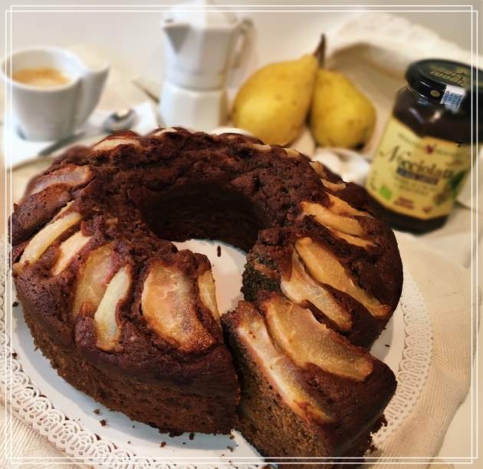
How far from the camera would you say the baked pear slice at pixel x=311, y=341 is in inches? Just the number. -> 14.3
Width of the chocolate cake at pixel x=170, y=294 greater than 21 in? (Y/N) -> N.
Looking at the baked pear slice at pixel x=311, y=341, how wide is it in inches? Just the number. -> 1.1
